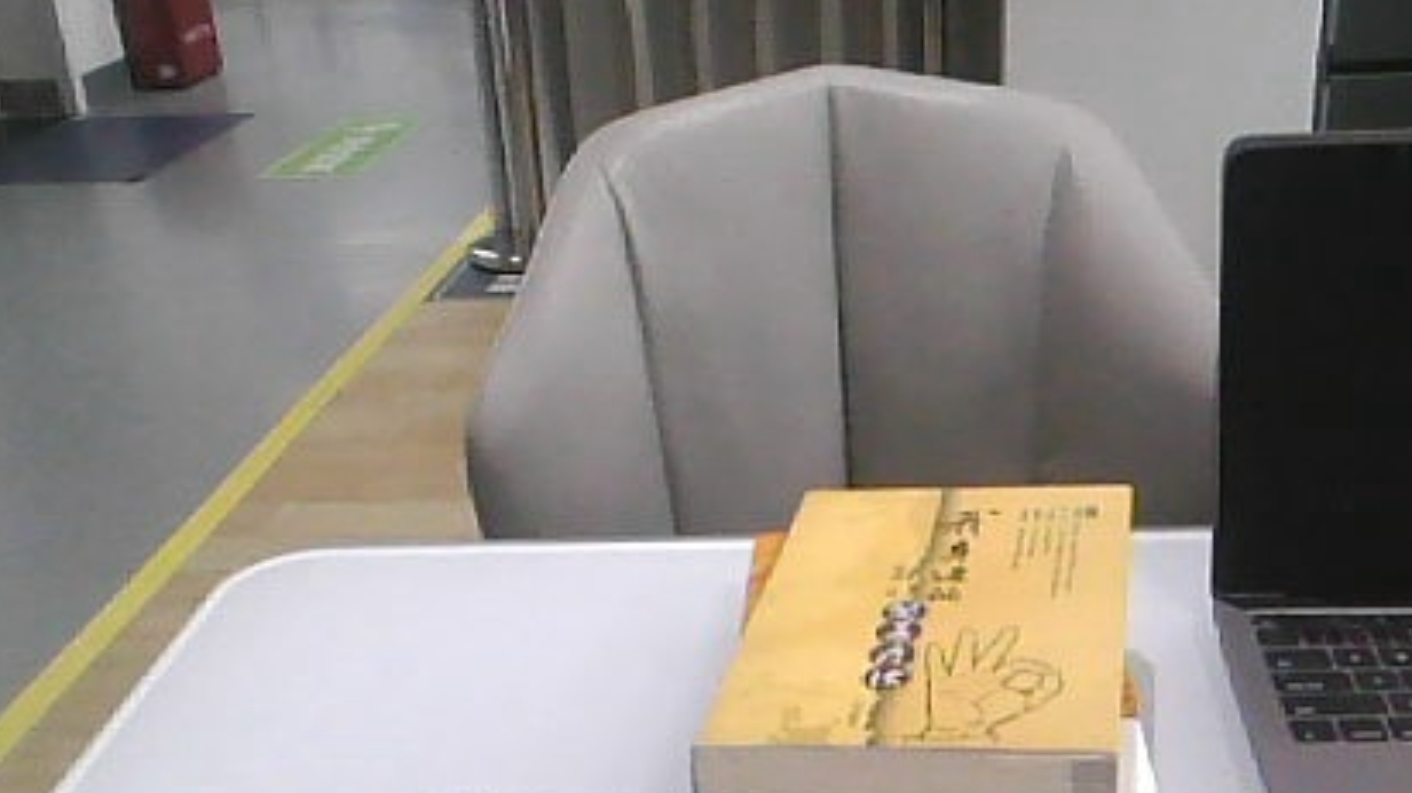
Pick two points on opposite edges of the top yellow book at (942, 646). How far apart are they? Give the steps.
True size ≈ 14.3 cm
Opposite edges: (742, 636), (1120, 656)
Apparent size = √((1120 - 742)² + (656 - 636)²) = 379 px
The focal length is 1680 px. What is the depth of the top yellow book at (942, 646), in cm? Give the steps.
Depth = focal length × true size / apparent size = 1680 × 14.3 / 379 = 63.4 cm
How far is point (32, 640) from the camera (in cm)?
246.8
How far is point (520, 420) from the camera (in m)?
1.002
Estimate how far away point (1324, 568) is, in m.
0.759
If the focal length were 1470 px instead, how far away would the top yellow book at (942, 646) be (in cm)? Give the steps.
Depth = focal length × true size / apparent size = 1470 × 14.3 / 379 = 55.5 cm
